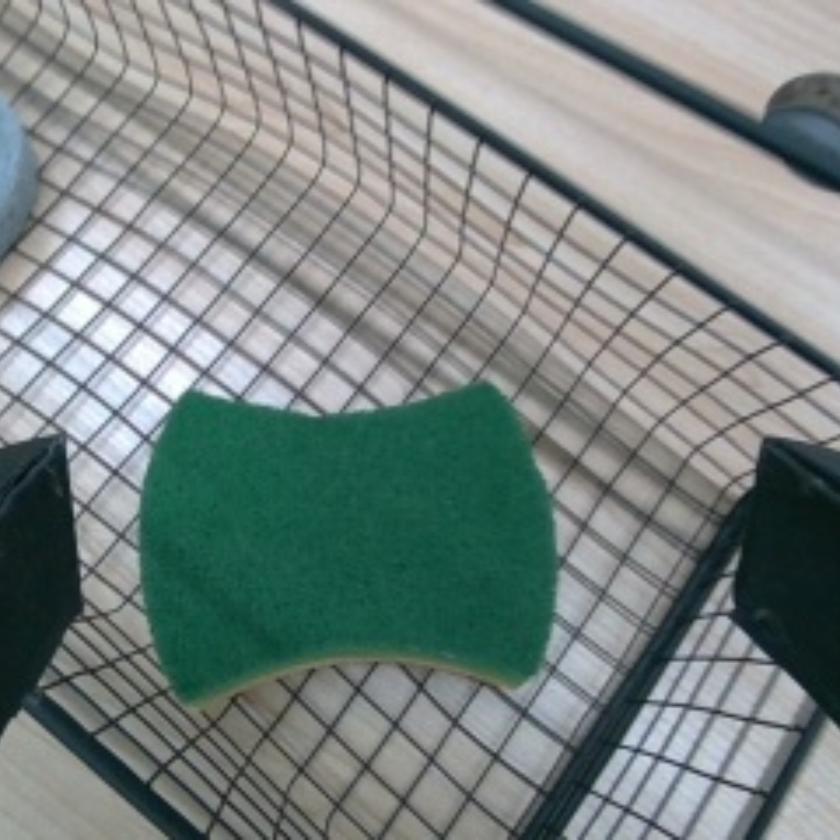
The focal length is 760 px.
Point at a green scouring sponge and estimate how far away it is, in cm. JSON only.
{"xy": [355, 540], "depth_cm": 18.3}
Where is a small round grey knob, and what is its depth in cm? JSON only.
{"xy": [838, 131], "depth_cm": 27.5}
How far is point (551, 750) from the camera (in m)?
0.198
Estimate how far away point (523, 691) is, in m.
0.202
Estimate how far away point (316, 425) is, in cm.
19.3
